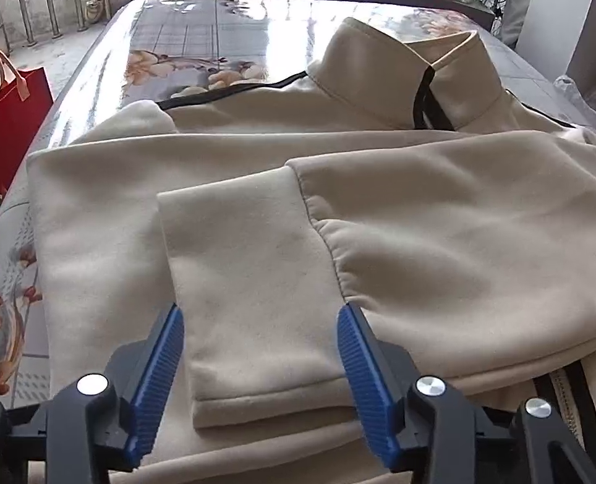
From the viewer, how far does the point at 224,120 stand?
24.1 cm

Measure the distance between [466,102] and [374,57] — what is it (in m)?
0.088

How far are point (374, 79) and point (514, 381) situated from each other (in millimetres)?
210

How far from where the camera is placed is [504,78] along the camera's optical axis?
38.4 cm

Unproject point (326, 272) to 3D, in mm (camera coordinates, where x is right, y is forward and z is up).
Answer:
(11, 152, -12)

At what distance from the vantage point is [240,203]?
16.6cm

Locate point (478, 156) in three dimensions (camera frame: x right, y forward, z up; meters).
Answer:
(0.118, 0.222, 0.053)

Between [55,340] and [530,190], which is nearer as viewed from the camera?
[55,340]

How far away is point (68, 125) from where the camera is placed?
237 mm

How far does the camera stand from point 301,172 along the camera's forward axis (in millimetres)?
178

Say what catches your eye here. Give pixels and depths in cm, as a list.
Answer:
- large cream jacket (379, 201): 18.9 cm
- sleeve cuff (255, 300): 14.6 cm
- floral table (193, 33): 36.2 cm

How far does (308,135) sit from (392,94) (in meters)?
0.080

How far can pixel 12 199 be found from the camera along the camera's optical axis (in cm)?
19.1

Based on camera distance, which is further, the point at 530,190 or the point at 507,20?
the point at 507,20

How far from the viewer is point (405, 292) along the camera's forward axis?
156 mm

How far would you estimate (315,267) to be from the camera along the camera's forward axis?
15.3 cm

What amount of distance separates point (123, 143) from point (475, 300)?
198mm

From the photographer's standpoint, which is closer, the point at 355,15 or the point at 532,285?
the point at 532,285
